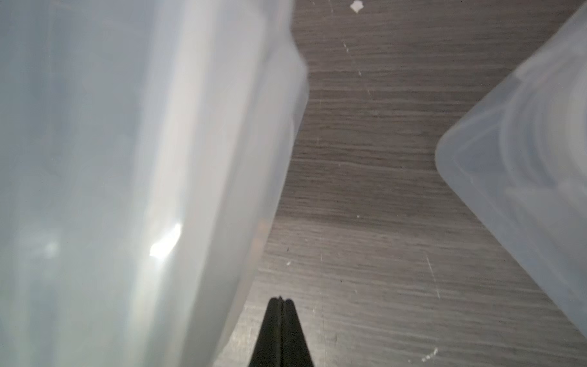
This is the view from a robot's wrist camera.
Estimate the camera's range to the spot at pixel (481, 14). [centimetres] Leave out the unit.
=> 13.4
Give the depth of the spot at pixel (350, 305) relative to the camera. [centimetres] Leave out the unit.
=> 14.4
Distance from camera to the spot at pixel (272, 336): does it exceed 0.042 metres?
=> yes
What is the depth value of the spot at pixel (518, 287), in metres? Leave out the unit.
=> 0.130
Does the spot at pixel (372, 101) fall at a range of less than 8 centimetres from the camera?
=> no
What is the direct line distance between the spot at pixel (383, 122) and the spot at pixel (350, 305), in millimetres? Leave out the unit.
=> 113
